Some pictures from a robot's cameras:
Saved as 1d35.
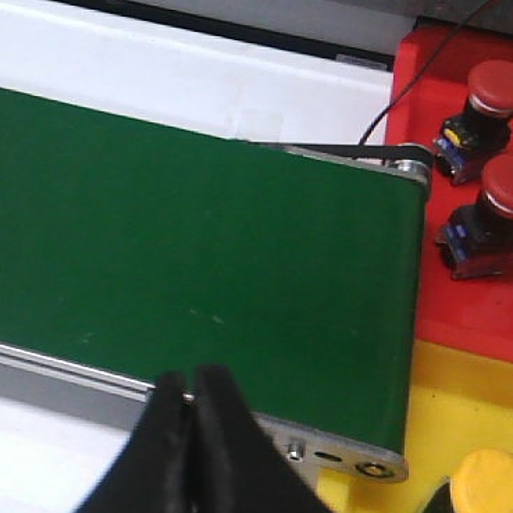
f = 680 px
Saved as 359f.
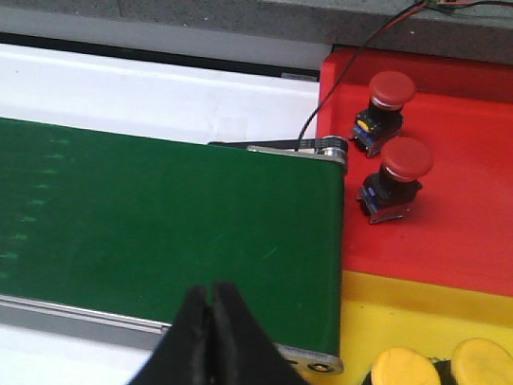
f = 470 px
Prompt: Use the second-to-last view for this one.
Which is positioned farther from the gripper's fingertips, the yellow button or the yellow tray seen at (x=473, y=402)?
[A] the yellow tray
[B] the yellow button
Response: [A]

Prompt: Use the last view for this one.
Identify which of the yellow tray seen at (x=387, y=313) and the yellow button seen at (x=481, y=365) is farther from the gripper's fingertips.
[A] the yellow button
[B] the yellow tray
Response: [B]

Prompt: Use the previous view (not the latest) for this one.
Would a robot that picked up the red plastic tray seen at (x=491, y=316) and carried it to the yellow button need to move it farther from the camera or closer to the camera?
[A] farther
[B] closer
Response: [B]

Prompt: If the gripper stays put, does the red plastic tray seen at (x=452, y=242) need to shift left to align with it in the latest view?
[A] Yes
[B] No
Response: [A]

